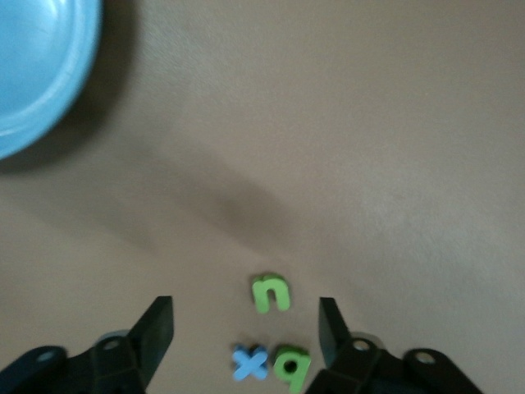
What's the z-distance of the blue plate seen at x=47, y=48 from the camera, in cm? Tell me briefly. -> That's 18.7cm.
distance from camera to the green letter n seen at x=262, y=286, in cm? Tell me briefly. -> That's 21.6cm.
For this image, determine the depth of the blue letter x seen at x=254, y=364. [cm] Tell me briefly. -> Approximately 22.6cm.
